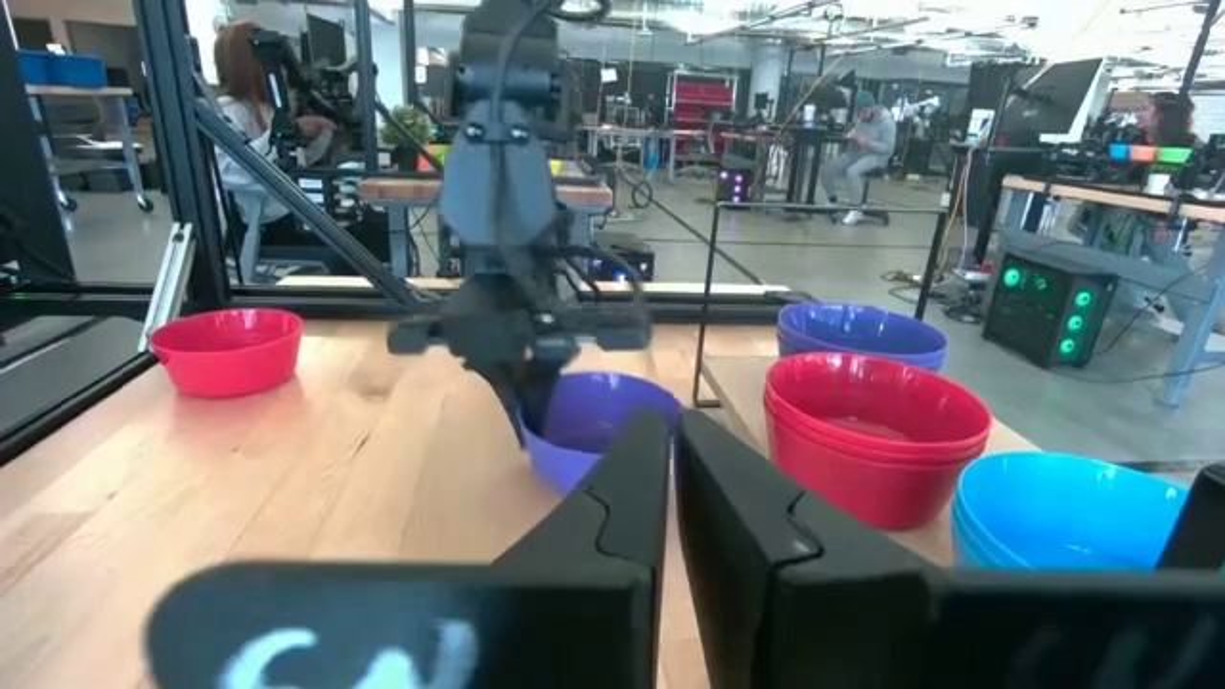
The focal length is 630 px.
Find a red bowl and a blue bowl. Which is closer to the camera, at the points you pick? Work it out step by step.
Red bowl: pixel (866, 400), depth: about 43.0 cm
Blue bowl: pixel (869, 332), depth: about 51.4 cm
Comparison: 43.0 < 51.4
Closer: red bowl
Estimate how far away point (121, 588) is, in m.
0.367
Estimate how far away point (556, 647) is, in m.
0.037
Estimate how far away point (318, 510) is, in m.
0.442
